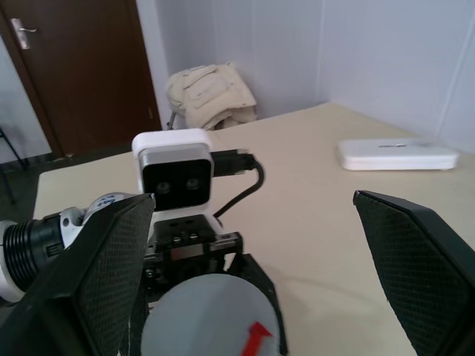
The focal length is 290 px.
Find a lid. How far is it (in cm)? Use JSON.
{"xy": [211, 317], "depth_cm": 10.6}
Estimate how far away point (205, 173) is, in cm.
17.7
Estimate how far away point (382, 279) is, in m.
0.086
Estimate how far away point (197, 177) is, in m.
0.177
